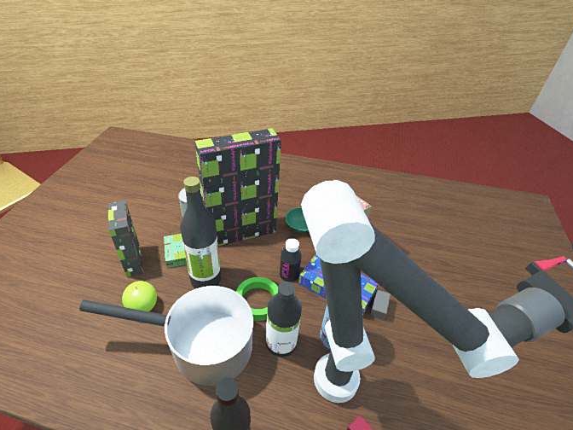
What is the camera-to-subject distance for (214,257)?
2.619ft

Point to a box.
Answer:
(174, 251)

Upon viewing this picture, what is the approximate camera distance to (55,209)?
1029 millimetres

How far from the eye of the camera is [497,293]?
912 millimetres

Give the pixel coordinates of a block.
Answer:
(380, 305)

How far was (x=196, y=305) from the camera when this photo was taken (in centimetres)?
77.2

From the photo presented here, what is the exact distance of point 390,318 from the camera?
2.750 ft

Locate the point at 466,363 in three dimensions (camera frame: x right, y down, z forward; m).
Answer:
(0.240, 0.198, 0.508)

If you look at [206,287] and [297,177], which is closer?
[206,287]

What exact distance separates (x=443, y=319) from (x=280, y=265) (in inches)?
17.92

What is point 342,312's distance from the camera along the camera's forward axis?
50.8 cm

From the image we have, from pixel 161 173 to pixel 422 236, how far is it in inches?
32.80

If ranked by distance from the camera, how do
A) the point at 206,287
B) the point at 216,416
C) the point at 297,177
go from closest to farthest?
the point at 216,416
the point at 206,287
the point at 297,177

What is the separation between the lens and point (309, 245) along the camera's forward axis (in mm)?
989

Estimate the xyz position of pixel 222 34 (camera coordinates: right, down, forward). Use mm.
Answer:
(-465, -1316, 2610)

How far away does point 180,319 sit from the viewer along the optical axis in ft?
2.464

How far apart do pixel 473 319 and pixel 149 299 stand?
0.608 meters

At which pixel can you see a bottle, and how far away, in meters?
[229, 408], 0.479 meters

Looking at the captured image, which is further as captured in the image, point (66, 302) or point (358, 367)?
point (66, 302)

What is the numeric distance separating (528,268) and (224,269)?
61.8 centimetres
